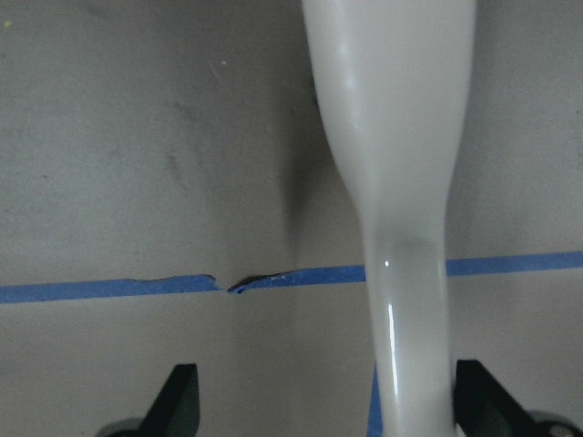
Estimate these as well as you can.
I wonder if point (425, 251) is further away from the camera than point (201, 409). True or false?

false

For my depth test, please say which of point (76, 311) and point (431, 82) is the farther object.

point (76, 311)

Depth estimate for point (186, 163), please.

6.4 inches

